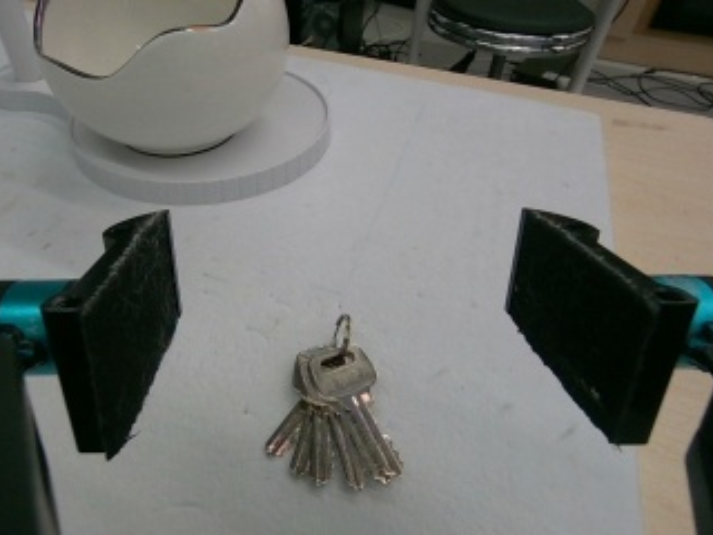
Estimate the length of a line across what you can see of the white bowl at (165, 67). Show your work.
Actual span: about 11.7 cm
Edge pixels: (45, 76), (281, 76)
Apparent span = 281 - 45 = 236 px
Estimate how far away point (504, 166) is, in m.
0.30
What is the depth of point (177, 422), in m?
0.18
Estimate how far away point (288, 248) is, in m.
0.24
